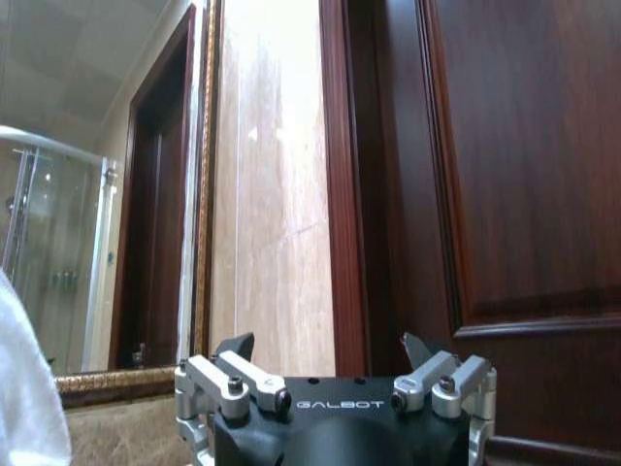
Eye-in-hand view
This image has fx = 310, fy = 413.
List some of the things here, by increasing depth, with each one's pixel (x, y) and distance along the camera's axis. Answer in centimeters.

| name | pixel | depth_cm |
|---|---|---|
| brown wooden door | [502, 118] | 54.7 |
| gold framed mirror | [107, 118] | 215.1 |

